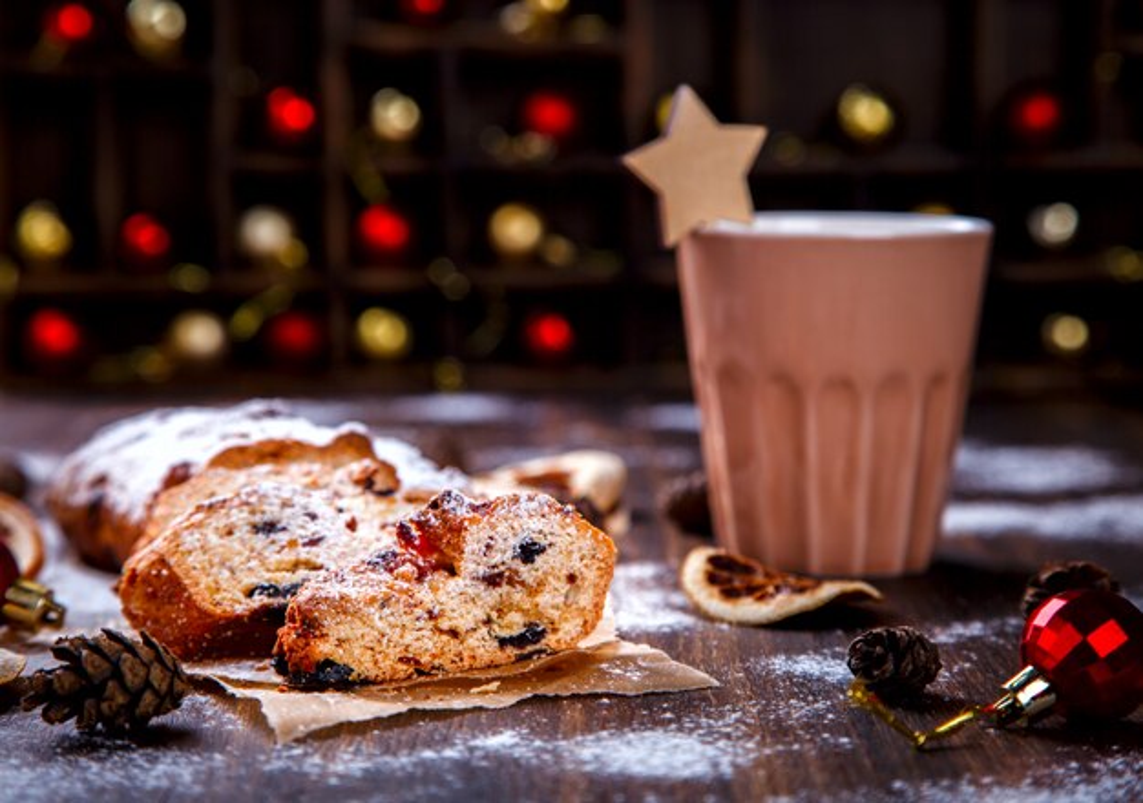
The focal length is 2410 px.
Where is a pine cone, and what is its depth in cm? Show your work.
Pixel: (108, 683)
Edges: (31, 688), (185, 676)
Span in the image = sqrt((185 - 31)^2 + (688 - 676)^2) = 154 px
Physical span ≈ 3.6 cm
Distance = focal length * physical span / span in the image = 2410 * 3.6 / 154 = 56.3 cm
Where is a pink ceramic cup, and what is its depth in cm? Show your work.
Pixel: (833, 380)
Edges: (822, 573), (840, 212)
Span in the image = sqrt((840 - 822)^2 + (573 - 212)^2) = 361 px
Physical span ≈ 10.5 cm
Distance = focal length * physical span / span in the image = 2410 * 10.5 / 361 = 70.1 cm
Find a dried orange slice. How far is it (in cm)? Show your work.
Pixel: (758, 588)
Edges: (680, 581), (879, 599)
Span in the image = sqrt((879 - 680)^2 + (599 - 581)^2) = 200 px
Physical span ≈ 5.5 cm
Distance = focal length * physical span / span in the image = 2410 * 5.5 / 200 = 66.3 cm
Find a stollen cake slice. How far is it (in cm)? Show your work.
Pixel: (453, 594)
Edges: (274, 648), (614, 546)
Span in the image = sqrt((614 - 274)^2 + (648 - 546)^2) = 355 px
Physical span ≈ 8.7 cm
Distance = focal length * physical span / span in the image = 2410 * 8.7 / 355 = 59.1 cm
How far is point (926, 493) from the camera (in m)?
0.713
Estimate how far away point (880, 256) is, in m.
0.682
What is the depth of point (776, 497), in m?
0.710
